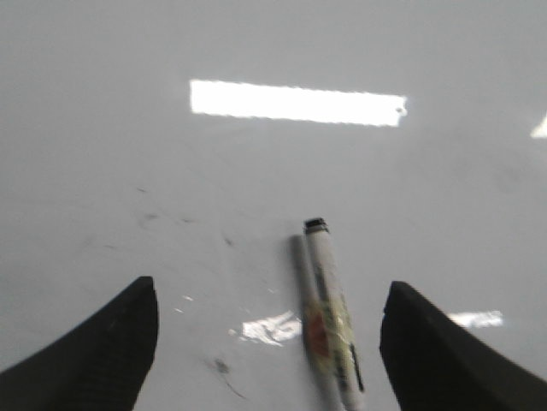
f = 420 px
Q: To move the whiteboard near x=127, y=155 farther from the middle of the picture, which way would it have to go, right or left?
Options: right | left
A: left
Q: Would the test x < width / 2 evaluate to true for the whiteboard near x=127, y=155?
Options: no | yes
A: yes
